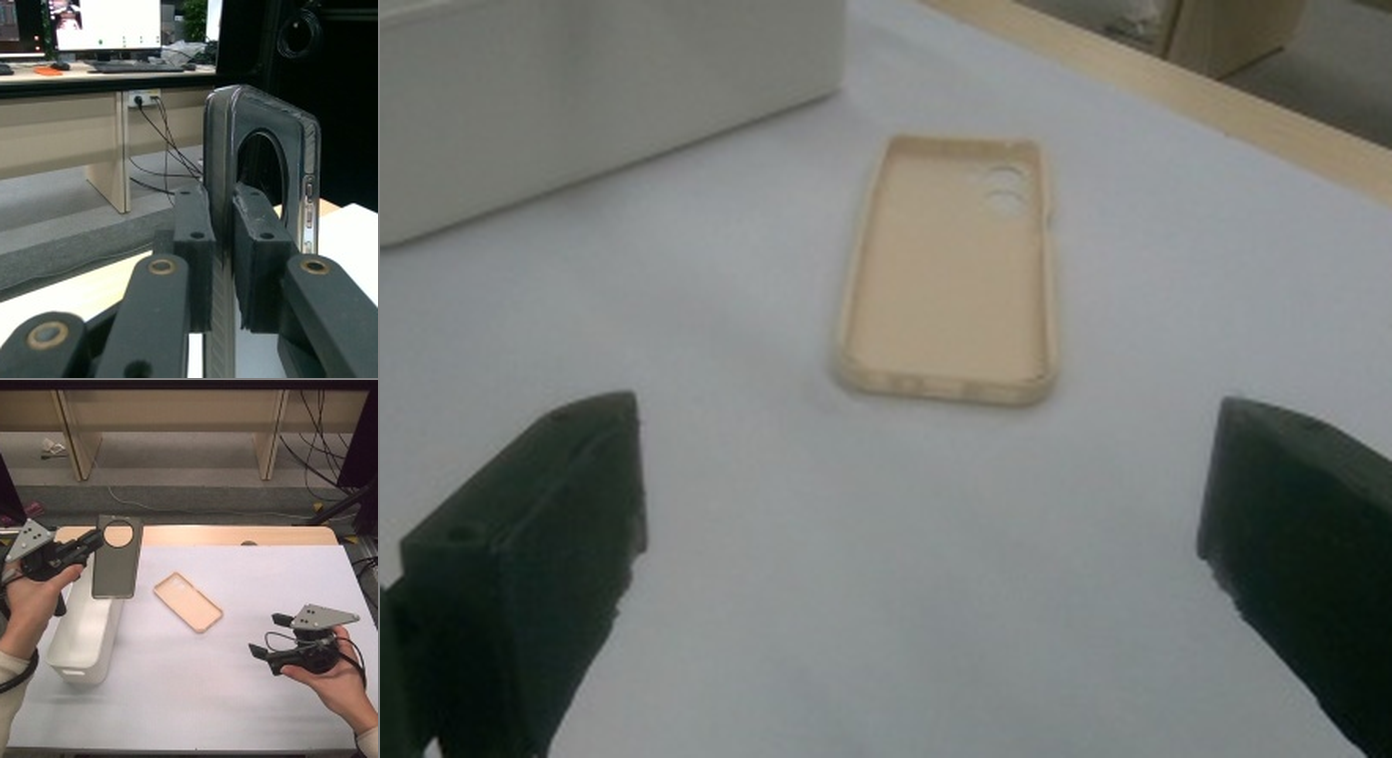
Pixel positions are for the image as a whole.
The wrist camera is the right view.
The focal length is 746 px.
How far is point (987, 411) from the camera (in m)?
0.263
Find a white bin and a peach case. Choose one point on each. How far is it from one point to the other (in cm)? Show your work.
White bin: at (497, 76), depth: about 30.6 cm
Peach case: at (956, 268), depth: about 31.5 cm
Gap across the image: about 20.6 cm
Depth gap = 31.5 - 30.6 = 0.9 cm
Straight-line distance = sqrt(gap across the image^2 + depth gap^2) = sqrt(20.6^2 + 0.9^2) = 20.6 cm
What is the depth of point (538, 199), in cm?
35.4
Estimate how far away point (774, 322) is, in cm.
29.5
